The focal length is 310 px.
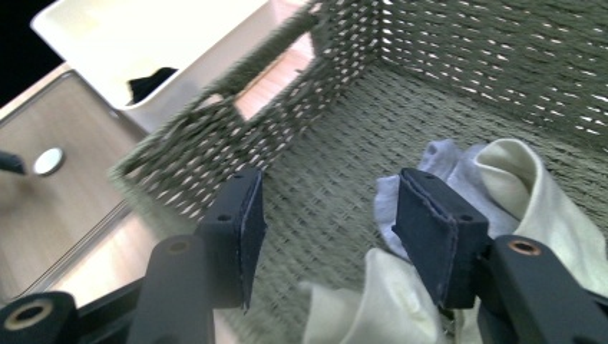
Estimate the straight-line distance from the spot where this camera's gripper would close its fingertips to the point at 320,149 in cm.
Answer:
17.7

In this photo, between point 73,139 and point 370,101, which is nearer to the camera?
point 370,101

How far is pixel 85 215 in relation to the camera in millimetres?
319

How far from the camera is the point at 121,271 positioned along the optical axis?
278 mm

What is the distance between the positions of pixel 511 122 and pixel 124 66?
1.540 feet

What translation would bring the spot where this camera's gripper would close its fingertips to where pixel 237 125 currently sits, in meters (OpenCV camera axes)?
(-0.057, -0.040, 0.115)

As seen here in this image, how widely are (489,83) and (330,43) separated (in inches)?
5.47

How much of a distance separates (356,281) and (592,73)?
211 millimetres

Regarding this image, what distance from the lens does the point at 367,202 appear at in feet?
0.830

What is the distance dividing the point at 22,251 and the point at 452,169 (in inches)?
16.20

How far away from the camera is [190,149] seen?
208mm

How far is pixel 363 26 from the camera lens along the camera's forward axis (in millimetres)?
277

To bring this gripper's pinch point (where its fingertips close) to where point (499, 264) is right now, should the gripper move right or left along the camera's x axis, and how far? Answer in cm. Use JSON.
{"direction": "right", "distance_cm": 3.2}

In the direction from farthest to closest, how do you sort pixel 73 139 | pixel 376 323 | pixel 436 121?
pixel 73 139
pixel 436 121
pixel 376 323

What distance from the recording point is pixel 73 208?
0.328 meters

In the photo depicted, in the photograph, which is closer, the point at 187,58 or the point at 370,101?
the point at 370,101

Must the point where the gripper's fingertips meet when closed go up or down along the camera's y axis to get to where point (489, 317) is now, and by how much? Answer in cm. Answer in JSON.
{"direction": "down", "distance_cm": 2.5}

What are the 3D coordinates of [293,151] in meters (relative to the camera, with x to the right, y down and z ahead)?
(-0.009, -0.018, 0.293)

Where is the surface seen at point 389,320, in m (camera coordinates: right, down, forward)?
(0.051, 0.089, 0.184)

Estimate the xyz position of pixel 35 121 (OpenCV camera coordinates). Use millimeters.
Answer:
(-366, -68, 422)

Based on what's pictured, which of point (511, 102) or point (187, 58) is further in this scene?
point (187, 58)

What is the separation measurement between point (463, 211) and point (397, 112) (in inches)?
9.04

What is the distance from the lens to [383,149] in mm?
274

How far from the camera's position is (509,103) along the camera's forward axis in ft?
0.858

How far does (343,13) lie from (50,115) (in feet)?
1.365

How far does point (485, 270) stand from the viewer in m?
0.070

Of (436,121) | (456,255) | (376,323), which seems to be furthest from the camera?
(436,121)
